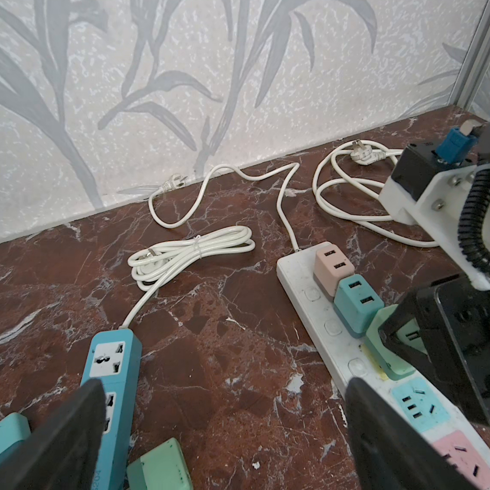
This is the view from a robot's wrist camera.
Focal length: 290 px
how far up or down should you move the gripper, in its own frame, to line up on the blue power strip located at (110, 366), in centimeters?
It's 17.2 centimeters down.
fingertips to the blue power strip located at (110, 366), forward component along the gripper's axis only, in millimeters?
156 millimeters more.
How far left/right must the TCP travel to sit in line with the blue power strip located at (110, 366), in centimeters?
Approximately 11.9 centimeters to the left.
